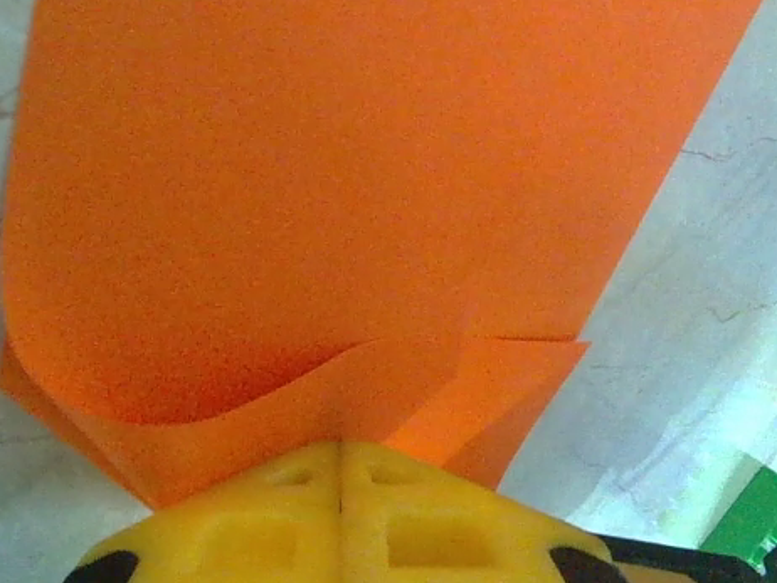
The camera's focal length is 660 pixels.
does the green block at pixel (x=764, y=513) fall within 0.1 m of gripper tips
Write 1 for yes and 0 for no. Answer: 0
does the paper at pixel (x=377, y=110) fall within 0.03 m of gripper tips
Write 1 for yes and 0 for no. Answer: 0
